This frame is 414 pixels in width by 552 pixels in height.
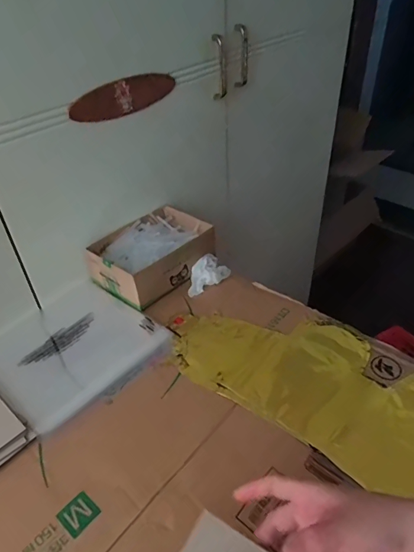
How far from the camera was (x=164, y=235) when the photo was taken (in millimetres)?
703

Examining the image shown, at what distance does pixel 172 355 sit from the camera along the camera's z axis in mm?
568

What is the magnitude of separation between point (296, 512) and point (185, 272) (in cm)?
40.9

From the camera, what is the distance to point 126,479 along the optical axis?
441 mm

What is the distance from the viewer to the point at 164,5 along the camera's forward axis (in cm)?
73.7

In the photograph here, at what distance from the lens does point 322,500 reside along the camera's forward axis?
0.333m

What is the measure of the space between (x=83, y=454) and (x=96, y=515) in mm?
70

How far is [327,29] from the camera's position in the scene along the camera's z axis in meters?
0.763

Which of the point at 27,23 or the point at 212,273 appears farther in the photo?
the point at 27,23

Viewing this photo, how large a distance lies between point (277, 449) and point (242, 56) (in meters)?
0.671

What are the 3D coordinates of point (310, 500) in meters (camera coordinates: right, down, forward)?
(0.085, 0.185, 0.339)

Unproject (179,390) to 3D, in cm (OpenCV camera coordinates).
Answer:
(-3.5, 14.6, 52.5)

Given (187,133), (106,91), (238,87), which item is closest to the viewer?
(106,91)

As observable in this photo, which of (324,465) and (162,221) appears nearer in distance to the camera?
(324,465)

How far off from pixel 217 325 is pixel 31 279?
11.60 inches

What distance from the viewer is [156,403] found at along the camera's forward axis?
51.1 centimetres

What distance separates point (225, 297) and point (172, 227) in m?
0.173

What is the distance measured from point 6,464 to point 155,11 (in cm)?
76.1

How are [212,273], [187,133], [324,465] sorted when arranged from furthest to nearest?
[187,133] > [212,273] > [324,465]

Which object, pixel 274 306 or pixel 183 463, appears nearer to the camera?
pixel 183 463

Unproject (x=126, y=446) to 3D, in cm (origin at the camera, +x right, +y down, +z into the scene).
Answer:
(-9.2, 19.4, 46.9)

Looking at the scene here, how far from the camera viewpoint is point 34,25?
804 millimetres

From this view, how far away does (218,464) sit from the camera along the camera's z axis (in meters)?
0.452
